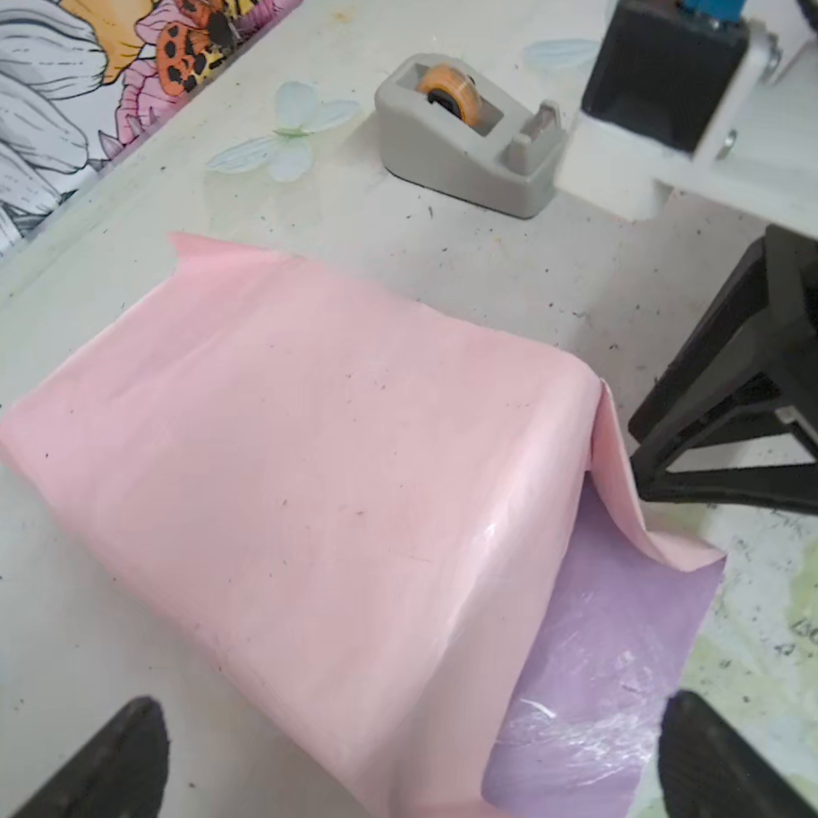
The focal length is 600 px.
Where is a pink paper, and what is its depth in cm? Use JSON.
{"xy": [310, 455], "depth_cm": 21.3}
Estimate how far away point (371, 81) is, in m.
0.46
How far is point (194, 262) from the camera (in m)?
0.27
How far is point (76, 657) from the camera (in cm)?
27.6
